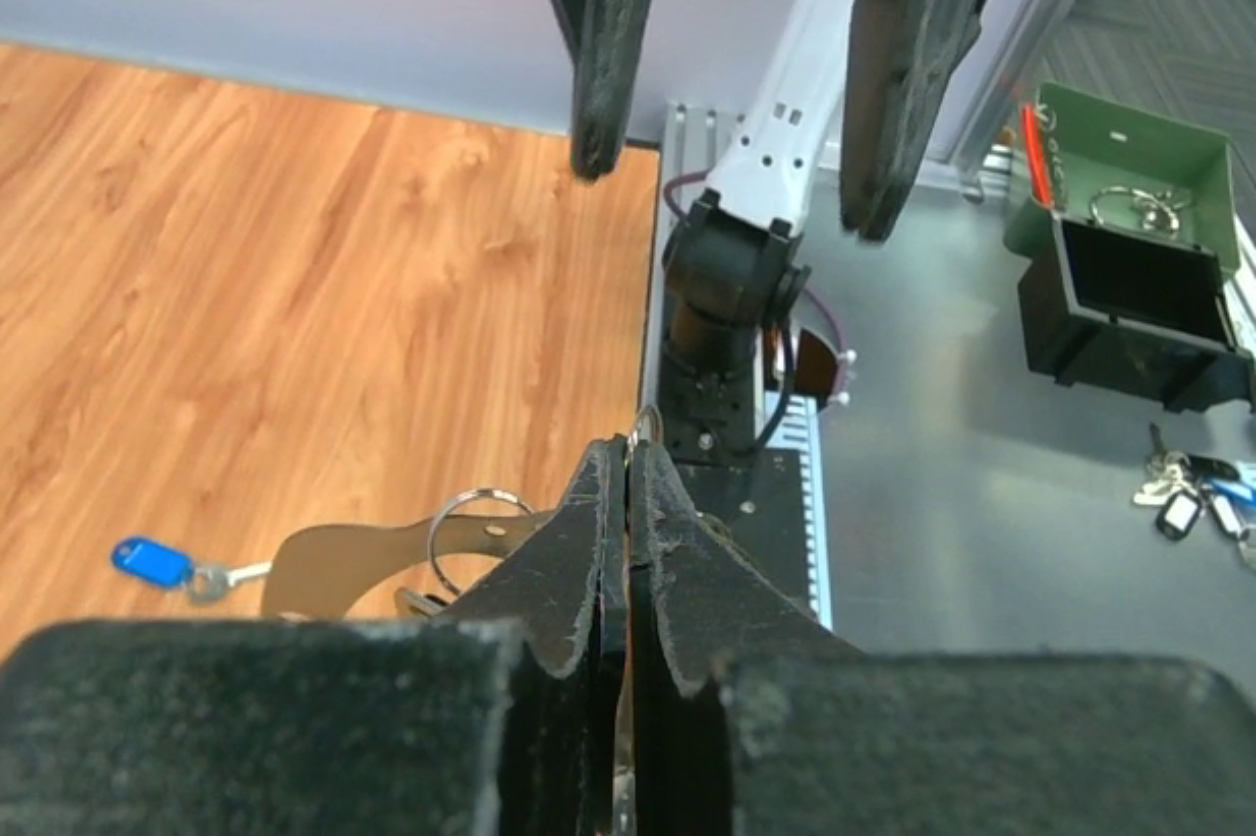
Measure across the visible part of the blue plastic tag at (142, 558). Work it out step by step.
Physical size ≈ 4.8 cm
Edge pixels: (114, 547), (190, 577)
Size in pixels = √((190 - 114)² + (577 - 547)²) = 82 px
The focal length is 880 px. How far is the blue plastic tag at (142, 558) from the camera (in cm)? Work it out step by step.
Distance from the camera = focal length × physical size / size in pixels = 880 × 4.8 / 82 = 51.5 cm
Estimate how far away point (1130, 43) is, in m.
2.861
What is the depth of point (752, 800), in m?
0.033
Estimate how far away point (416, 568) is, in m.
0.526
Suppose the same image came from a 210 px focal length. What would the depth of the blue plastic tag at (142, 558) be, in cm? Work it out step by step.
Distance from the camera = focal length × physical size / size in pixels = 210 × 4.8 / 82 = 12.3 cm
